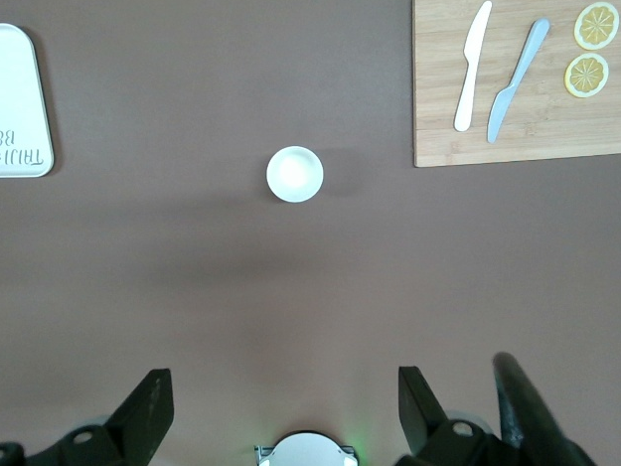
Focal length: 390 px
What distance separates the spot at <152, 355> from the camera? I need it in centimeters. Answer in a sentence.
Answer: The camera sees the spot at <152, 355> at a depth of 68.8 cm.
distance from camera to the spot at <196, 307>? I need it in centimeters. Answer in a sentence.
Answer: Seen from the camera, the spot at <196, 307> lies at a depth of 66.3 cm.
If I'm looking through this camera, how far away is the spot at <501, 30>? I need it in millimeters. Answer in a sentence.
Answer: The distance from the camera to the spot at <501, 30> is 535 mm.
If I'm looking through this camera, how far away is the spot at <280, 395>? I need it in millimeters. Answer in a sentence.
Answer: In this image, the depth of the spot at <280, 395> is roughly 701 mm.
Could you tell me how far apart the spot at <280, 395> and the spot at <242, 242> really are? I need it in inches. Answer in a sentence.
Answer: The distance separating the spot at <280, 395> and the spot at <242, 242> is roughly 11.6 in.
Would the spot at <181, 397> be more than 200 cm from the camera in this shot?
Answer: no
